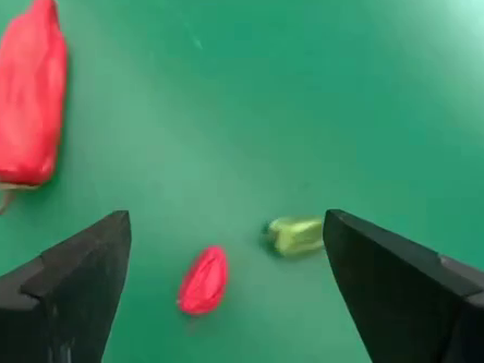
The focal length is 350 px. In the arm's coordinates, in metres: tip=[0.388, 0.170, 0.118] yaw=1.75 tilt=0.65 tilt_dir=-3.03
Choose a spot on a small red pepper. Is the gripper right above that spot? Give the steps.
Small red pepper: at (204, 279)
Spot straight below the gripper: (205, 250)
Gap right in the picture ≈ -0.001 m
Gap up in the picture ≈ -0.018 m
Picture right, in the arm's axes = (cos(yaw), sin(yaw)) = (cos(1.75), sin(1.75)) = (-0.178, 0.984)
Picture up, in the arm's axes = (-sin(yaw), cos(yaw)) = (-0.984, -0.178)
Move = gap right × picture right + gap up × picture up = -0.001 × (-0.178, 0.984) + (-0.018) × (-0.984, -0.178) = (0.018, 0.002) m
Target = tip + move = (0.388, 0.170) + (0.018, 0.002) = (0.406, 0.172) m
Length of the move = √(0.018² + 0.002²) = 0.018 m
Lined up (within 0.02 m)? 0.018 < 0.02, so yes
